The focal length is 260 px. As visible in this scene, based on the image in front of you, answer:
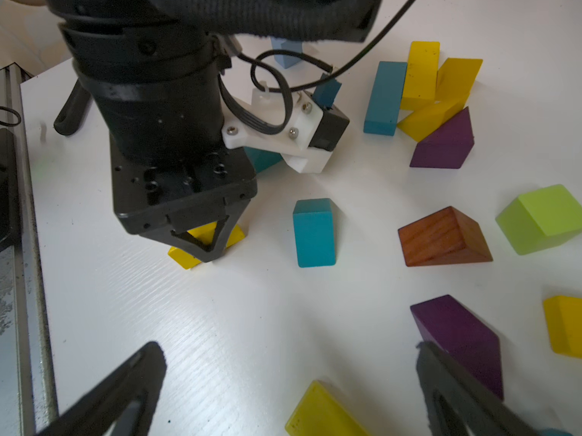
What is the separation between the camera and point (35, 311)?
21.9cm

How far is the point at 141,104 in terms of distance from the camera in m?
0.107

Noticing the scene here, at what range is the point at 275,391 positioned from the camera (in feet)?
0.554

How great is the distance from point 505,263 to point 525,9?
1.077ft

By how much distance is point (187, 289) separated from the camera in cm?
20.9

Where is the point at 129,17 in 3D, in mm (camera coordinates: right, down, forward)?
(-54, -62, 83)

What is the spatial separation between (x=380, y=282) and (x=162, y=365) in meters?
0.148

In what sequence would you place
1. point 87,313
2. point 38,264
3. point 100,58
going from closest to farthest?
point 100,58 → point 87,313 → point 38,264

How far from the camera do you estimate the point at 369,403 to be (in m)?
0.160

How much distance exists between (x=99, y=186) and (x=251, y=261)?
20.1 cm

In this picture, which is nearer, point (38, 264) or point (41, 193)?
point (38, 264)

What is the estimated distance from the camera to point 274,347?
0.594 ft

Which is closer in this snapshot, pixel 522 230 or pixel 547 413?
pixel 547 413

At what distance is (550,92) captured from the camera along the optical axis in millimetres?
249

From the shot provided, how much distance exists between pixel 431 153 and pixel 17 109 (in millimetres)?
570

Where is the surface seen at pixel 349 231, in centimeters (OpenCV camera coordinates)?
(4.8, 1.0, 21.3)

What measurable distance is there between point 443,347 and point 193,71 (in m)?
0.179

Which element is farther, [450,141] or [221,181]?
[450,141]

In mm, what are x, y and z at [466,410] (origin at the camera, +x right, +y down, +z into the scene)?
(49, 50, 74)

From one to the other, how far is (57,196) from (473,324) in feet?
1.297

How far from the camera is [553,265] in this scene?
7.06 inches

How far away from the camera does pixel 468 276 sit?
0.604ft

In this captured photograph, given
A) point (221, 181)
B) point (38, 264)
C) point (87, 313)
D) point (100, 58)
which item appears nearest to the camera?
point (100, 58)
